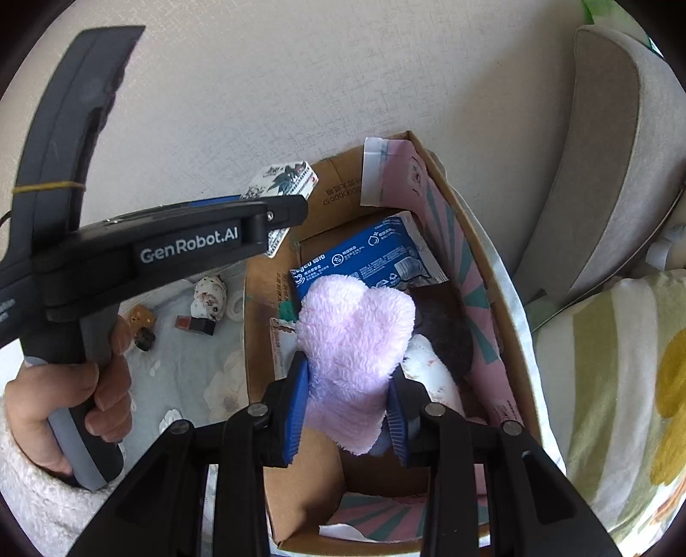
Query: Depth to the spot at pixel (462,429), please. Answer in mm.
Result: 65 mm
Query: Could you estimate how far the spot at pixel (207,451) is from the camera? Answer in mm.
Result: 63 mm
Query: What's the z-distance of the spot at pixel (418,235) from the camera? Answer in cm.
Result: 22.9 cm
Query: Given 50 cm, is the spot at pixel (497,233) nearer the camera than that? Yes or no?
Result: yes
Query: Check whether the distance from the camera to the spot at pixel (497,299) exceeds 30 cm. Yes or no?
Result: no
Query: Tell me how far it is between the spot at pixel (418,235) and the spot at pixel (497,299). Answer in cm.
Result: 11.3 cm
